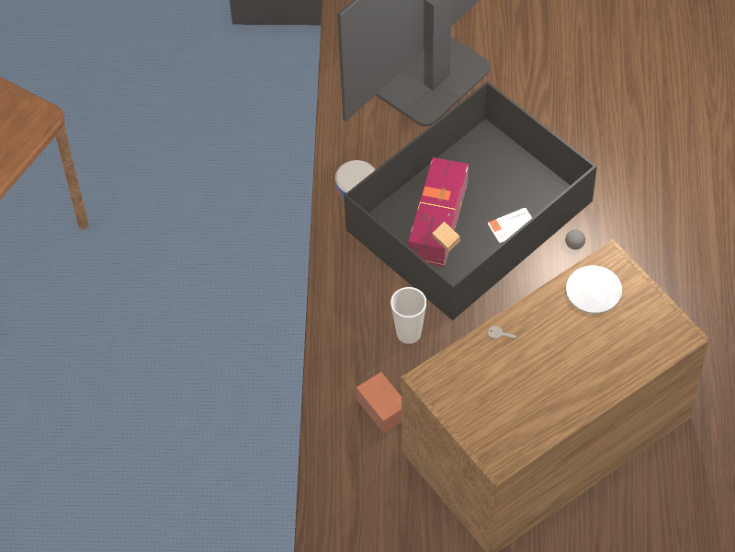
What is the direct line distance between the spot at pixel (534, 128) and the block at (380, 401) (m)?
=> 0.67m
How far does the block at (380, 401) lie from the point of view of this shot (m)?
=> 3.75m
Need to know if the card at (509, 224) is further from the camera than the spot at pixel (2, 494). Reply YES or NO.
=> NO
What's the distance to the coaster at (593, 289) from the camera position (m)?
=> 3.60m
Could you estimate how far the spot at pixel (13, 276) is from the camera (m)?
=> 5.11m
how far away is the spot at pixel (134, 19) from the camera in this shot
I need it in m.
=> 5.55m
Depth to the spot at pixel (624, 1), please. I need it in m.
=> 4.33m
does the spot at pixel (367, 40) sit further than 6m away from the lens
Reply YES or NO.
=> NO
